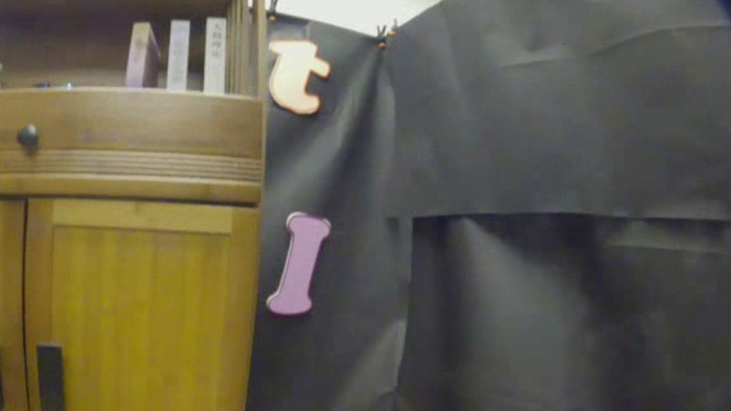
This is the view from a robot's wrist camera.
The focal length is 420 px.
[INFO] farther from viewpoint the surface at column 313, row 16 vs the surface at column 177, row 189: surface at column 313, row 16
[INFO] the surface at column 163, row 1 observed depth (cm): 77
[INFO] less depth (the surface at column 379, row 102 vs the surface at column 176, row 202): surface at column 176, row 202
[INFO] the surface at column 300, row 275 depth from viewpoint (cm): 109
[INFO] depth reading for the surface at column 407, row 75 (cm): 134
